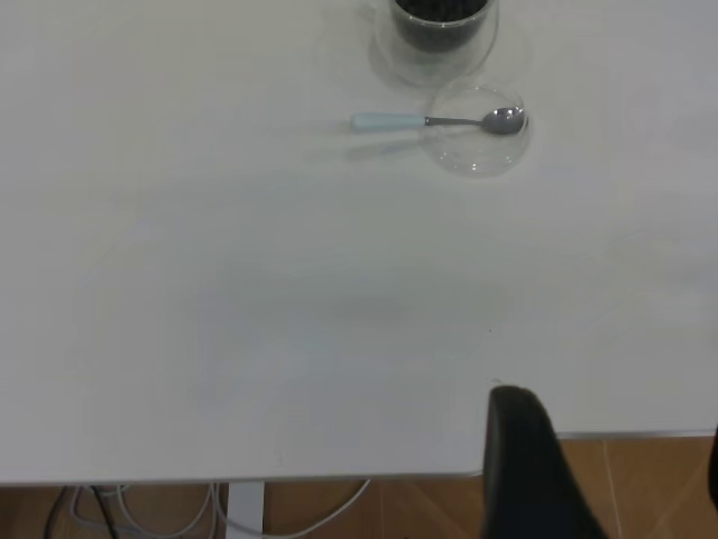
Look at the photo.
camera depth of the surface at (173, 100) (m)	0.58
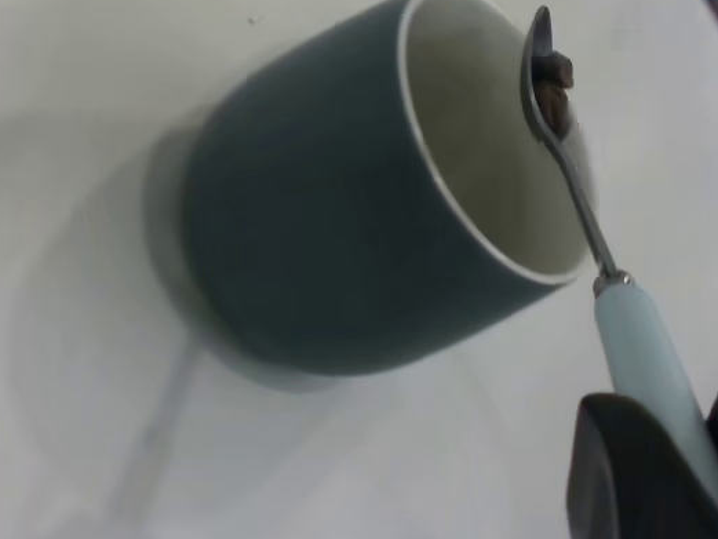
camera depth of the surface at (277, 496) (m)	0.23
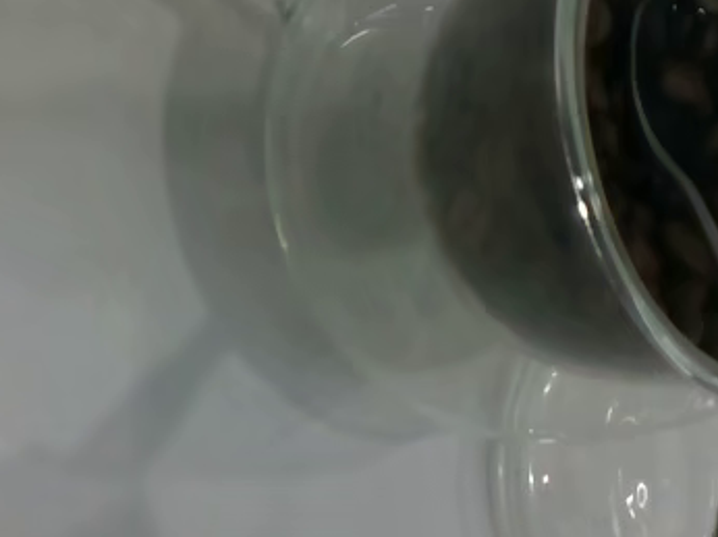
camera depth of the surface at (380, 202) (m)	0.24
